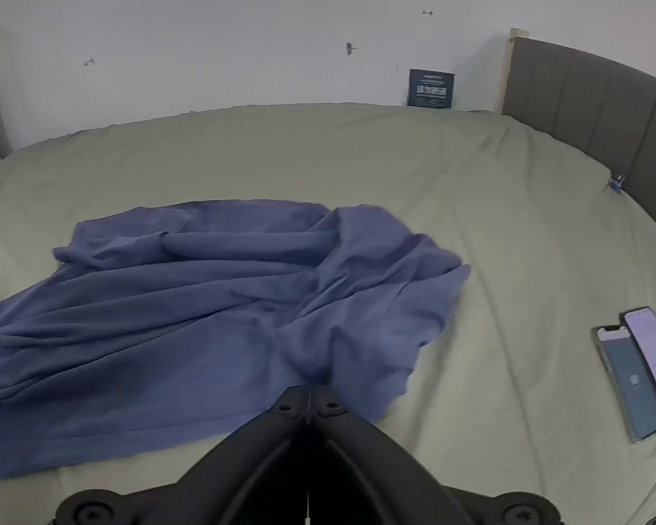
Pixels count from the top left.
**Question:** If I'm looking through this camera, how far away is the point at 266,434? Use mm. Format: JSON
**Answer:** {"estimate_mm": 77}

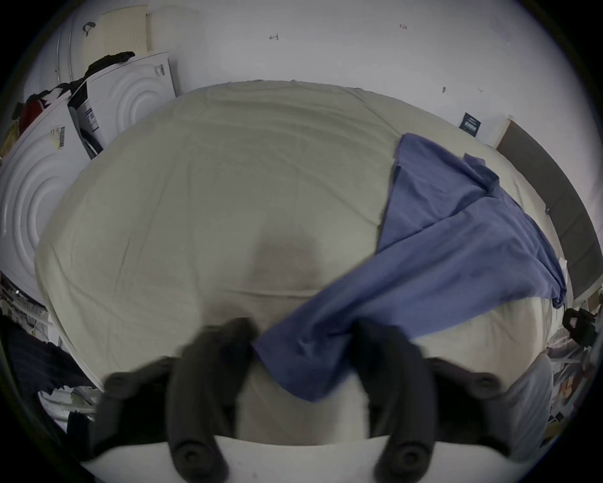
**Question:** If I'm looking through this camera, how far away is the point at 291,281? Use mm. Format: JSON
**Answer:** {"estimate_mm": 127}

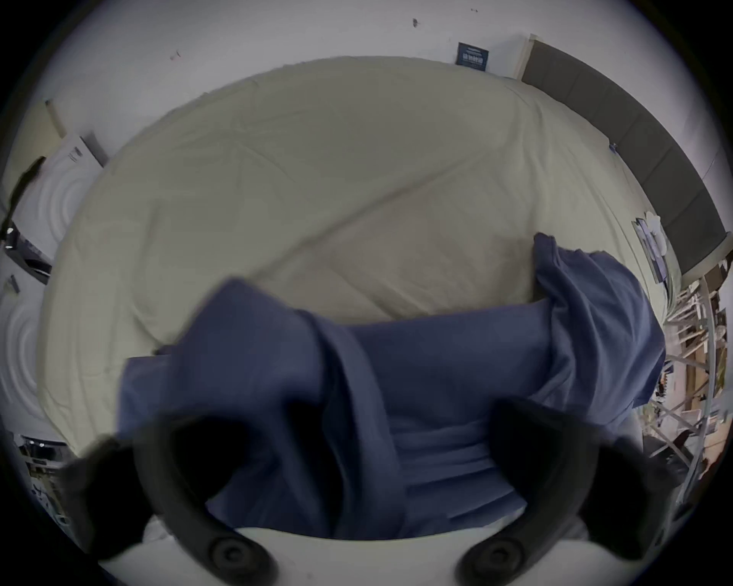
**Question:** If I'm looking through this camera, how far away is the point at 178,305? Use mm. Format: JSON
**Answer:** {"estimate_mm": 111}

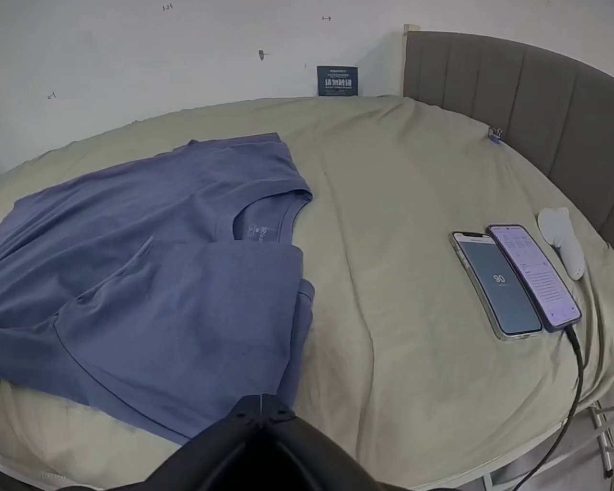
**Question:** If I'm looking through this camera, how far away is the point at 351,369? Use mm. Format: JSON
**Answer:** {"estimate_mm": 183}

